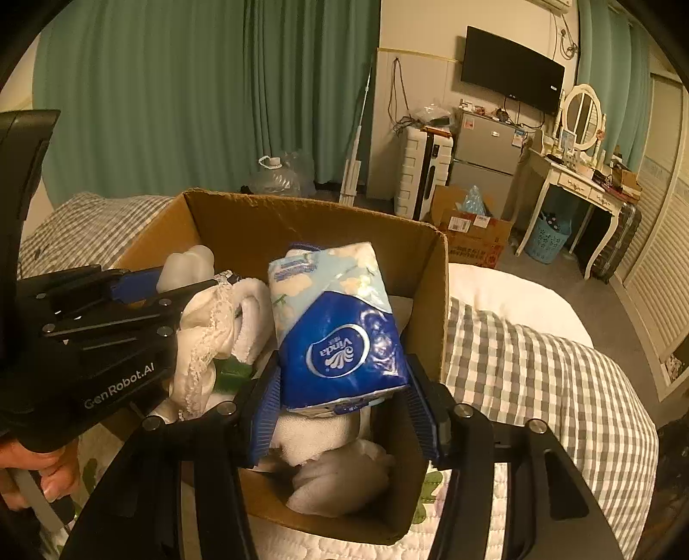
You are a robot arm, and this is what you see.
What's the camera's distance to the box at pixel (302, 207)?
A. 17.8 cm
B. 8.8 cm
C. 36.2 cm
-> A. 17.8 cm
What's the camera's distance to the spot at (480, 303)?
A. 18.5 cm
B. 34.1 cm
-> B. 34.1 cm
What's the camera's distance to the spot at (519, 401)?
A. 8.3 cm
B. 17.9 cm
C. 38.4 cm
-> B. 17.9 cm
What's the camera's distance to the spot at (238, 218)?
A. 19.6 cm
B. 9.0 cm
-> A. 19.6 cm
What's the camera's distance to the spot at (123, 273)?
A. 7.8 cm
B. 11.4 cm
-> B. 11.4 cm
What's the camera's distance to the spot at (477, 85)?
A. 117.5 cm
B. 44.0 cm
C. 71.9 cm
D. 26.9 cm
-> A. 117.5 cm
